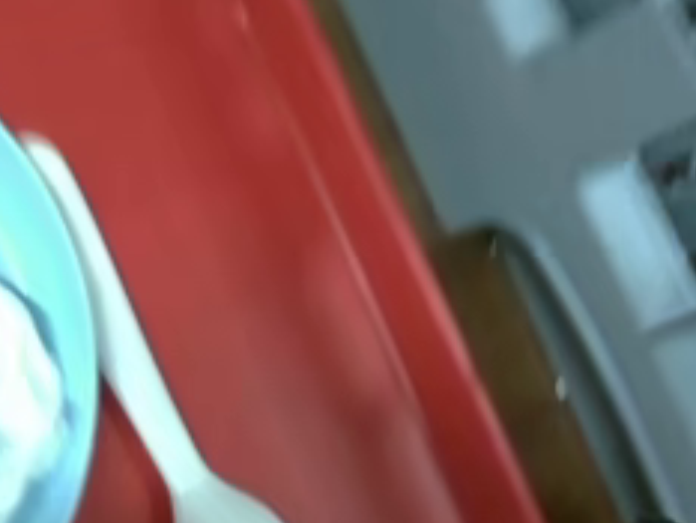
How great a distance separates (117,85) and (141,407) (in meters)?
0.10

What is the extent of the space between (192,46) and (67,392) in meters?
0.13

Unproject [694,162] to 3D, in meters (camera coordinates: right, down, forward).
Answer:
(0.091, -0.027, 0.284)

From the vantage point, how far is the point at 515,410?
0.35m

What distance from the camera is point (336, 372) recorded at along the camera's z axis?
315 millimetres

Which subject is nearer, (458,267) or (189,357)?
(189,357)

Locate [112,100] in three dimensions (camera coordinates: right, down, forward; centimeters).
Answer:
(-7.5, -5.2, 30.2)

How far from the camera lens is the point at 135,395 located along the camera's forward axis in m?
0.27

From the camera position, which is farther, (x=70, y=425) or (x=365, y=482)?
(x=365, y=482)

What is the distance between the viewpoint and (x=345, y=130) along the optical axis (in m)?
0.33

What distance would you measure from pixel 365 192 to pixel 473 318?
0.197ft

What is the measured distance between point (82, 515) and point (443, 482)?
0.393 ft

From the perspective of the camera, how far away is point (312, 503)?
0.974 ft

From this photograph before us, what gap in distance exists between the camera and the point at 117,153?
0.30 meters

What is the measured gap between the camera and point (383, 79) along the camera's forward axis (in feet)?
1.14

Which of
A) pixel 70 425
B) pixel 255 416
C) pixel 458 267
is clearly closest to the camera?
pixel 70 425

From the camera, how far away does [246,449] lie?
29.1cm

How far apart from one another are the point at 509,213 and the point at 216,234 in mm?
93

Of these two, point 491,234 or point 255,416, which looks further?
point 491,234

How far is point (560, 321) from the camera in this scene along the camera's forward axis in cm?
34.0

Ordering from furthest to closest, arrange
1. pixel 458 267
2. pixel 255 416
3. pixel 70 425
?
pixel 458 267 > pixel 255 416 > pixel 70 425

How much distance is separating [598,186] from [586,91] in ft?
0.10

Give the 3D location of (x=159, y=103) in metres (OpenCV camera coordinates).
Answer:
(-0.062, -0.052, 0.311)
